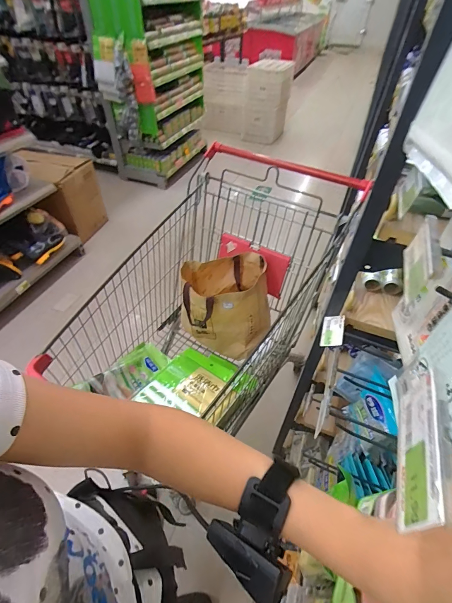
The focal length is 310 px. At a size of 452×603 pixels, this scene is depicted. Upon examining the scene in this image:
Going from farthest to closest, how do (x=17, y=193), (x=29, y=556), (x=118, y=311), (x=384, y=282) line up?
1. (x=17, y=193)
2. (x=118, y=311)
3. (x=384, y=282)
4. (x=29, y=556)

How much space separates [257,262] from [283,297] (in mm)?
151

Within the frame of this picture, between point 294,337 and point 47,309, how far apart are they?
1477 millimetres

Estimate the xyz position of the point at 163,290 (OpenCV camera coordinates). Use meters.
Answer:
(-0.223, -0.039, 1.104)

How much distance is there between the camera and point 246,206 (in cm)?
100.5

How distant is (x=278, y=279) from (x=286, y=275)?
31mm

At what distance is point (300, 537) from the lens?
0.227m

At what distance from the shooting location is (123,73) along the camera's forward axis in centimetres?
211.0

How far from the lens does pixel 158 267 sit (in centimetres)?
102.8

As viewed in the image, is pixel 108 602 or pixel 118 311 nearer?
pixel 108 602

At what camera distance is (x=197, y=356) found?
3.055 feet

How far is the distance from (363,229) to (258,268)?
1.736 feet

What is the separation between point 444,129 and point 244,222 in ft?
2.457

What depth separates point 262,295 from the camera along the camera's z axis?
943 millimetres

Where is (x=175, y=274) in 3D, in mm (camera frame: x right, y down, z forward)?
(-184, -98, 1139)

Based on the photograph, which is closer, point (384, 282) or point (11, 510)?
point (11, 510)

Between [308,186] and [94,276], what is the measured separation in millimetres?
1516

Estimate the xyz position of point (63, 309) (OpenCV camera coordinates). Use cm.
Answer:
(-96.7, 4.6, 184.8)

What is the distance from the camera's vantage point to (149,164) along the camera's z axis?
2.560 m

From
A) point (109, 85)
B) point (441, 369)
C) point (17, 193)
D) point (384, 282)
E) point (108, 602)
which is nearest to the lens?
point (108, 602)

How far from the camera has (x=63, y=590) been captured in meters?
0.213

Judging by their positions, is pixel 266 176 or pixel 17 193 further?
pixel 17 193

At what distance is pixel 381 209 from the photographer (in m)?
0.482
